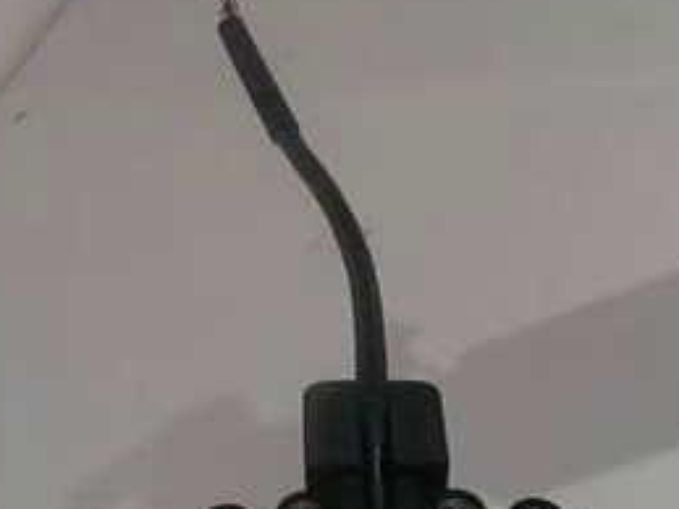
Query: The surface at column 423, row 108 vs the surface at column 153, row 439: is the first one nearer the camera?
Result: no
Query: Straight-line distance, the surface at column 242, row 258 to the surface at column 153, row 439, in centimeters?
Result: 9.8 cm
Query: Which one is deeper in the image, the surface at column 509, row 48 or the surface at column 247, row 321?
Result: the surface at column 509, row 48
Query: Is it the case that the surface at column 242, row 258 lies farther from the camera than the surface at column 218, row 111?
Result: no
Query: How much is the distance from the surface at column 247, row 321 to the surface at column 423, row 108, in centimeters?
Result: 13.7 cm
